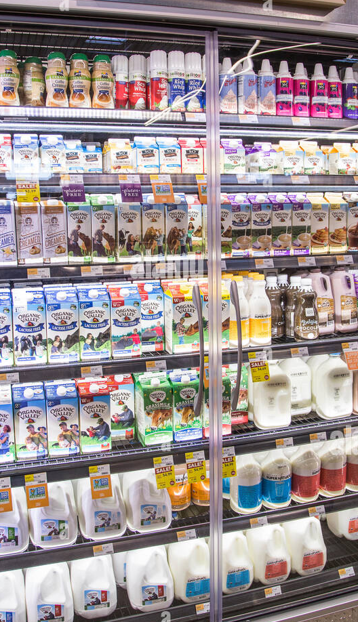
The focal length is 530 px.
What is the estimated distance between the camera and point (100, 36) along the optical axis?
1.91 m

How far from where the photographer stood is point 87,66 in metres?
2.03

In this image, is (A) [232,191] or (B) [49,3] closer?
(B) [49,3]

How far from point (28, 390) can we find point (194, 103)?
1.31 metres

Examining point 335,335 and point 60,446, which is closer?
point 60,446

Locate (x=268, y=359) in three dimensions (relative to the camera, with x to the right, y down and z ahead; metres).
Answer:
(0.37, 0.20, 2.26)

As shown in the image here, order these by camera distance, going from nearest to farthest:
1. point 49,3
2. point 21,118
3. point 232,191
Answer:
point 49,3 < point 21,118 < point 232,191

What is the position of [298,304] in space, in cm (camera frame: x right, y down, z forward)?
(54, -3, 243)

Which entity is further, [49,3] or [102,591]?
[102,591]

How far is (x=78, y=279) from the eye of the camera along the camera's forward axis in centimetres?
241

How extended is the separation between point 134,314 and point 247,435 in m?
0.70

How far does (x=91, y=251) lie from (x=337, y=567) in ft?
5.85

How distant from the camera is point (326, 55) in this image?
239 cm

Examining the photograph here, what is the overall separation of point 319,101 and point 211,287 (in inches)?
40.4

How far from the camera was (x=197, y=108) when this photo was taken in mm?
2104

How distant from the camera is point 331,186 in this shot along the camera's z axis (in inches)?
101

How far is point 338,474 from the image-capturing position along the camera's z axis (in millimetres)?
2496

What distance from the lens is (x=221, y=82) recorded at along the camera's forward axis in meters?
2.17

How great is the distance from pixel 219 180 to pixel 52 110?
65 centimetres

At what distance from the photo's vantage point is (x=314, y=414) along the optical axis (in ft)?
8.35

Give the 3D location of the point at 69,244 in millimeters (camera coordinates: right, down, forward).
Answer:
(-427, -259, 2063)

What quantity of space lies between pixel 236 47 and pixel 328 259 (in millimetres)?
971

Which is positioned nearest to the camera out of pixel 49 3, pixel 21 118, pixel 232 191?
pixel 49 3
